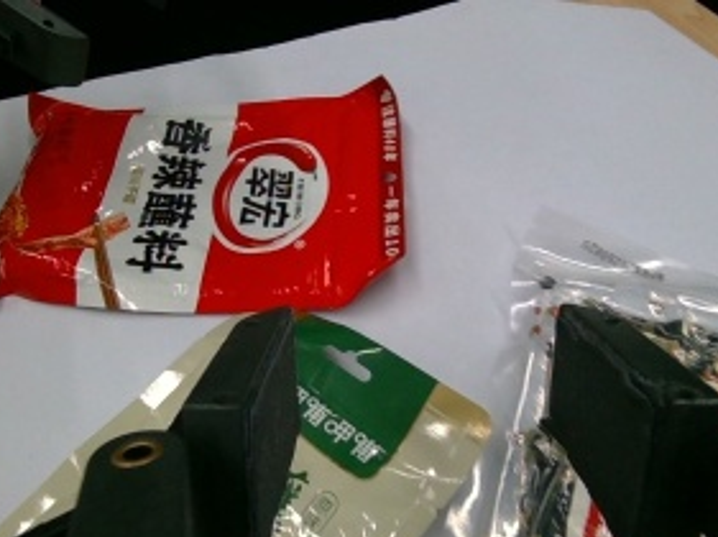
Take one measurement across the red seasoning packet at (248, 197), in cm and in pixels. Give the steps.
Physical size ≈ 19.9 cm
Endpoints: (3, 207), (401, 191)
Size in pixels = √((401 - 3)² + (207 - 191)²) = 398 px
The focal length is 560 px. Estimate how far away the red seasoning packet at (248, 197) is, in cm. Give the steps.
Depth = focal length × physical size / size in pixels = 560 × 19.9 / 398 = 28.0 cm
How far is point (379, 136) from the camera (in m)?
0.316
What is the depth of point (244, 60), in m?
0.387
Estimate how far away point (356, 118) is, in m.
0.328
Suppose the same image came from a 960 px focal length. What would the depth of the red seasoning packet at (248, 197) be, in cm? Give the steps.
Depth = focal length × physical size / size in pixels = 960 × 19.9 / 398 = 48.0 cm
